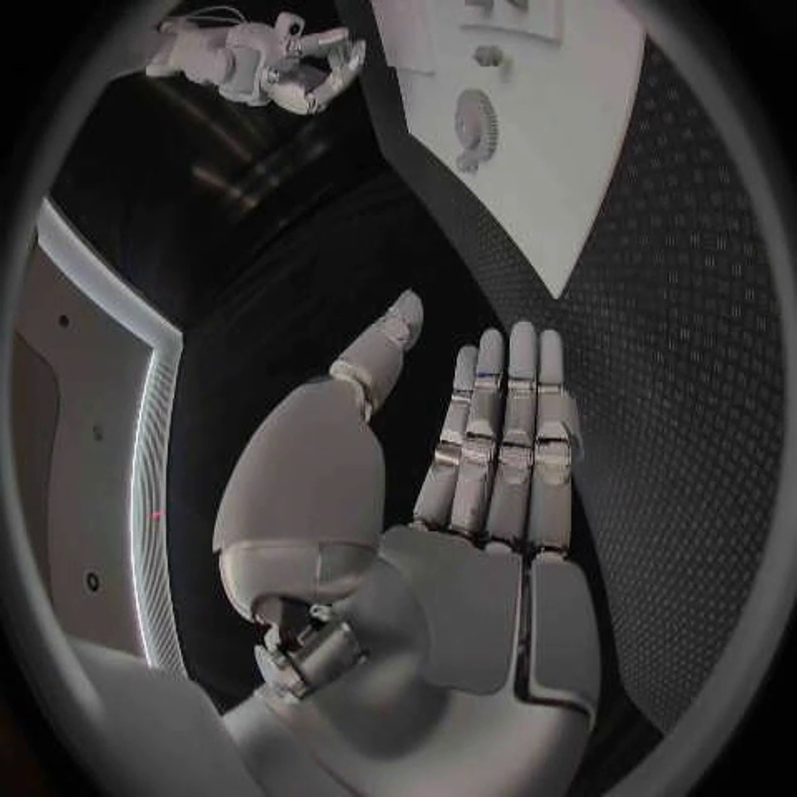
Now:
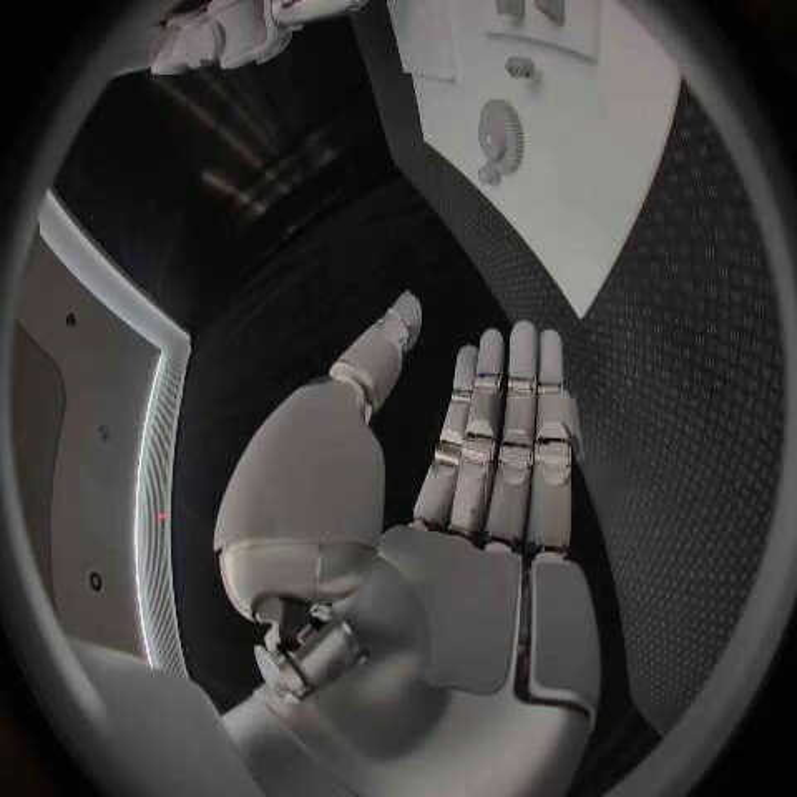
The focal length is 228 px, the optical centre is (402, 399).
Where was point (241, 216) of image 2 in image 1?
[232, 210]
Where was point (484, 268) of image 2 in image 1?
[466, 255]
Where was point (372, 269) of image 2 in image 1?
[362, 262]
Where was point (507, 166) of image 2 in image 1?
[482, 154]
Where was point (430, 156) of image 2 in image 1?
[414, 147]
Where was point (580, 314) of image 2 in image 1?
[555, 295]
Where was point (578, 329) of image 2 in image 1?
[555, 310]
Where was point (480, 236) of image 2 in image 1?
[462, 224]
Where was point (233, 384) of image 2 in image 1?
[225, 379]
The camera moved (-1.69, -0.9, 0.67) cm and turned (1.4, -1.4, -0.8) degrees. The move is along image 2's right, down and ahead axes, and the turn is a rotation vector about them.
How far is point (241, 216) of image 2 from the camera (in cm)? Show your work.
In image 1: (232, 210)
Lens distortion: too large to triangulate
Depth ≈ 127.2 cm
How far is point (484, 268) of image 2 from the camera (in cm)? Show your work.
In image 1: (466, 255)
Lens distortion: too large to triangulate
Depth ≈ 34.8 cm
